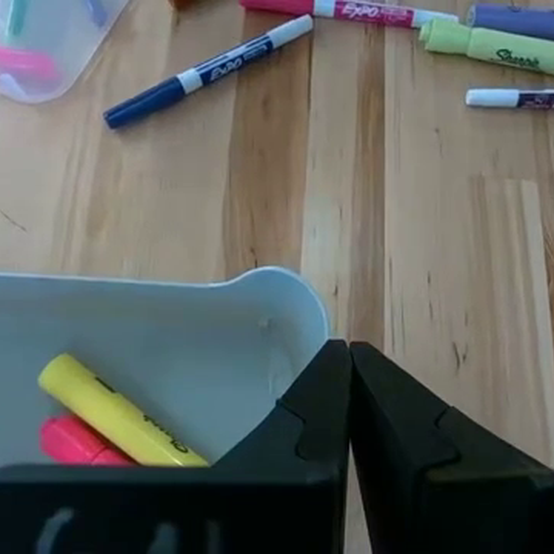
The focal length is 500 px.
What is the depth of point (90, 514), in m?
0.035
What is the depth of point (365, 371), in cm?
8.9
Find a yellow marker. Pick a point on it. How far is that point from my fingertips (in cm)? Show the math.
Where the fingertips would meet: pixel (356, 368), depth ≈ 11.0 cm
Yellow marker: pixel (68, 379), depth ≈ 21.6 cm
Forward = object depth − fingertip depth = 21.6 − 11.0 = 10.6 cm
Right of the fingertips ≈ -11.5 cm
Down from the fingertips ≈ 2.4 cm
Straight-line distance = √(forward² + right² + down²) = √(10.6² + (-11.5)² + 2.4²) = 15.8 cm
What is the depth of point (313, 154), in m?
0.280
